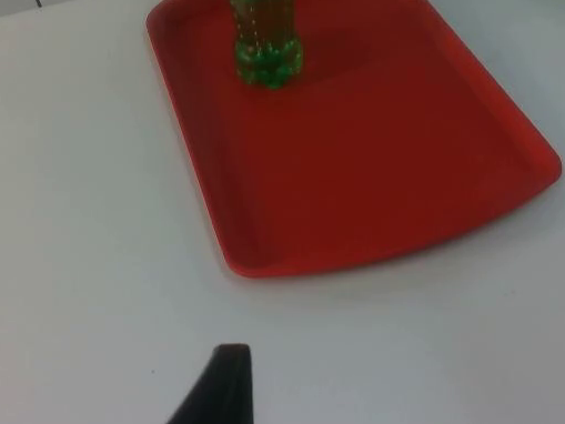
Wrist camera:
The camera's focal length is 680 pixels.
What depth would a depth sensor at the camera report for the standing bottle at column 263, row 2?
52.4cm
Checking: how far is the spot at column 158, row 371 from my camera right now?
43.8cm
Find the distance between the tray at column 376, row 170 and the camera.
52.7cm
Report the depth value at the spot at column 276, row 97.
58.8cm
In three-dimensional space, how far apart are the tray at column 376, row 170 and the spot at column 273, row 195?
8.3cm
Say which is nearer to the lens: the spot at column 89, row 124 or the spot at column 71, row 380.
The spot at column 71, row 380
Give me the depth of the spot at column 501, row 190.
50.5cm
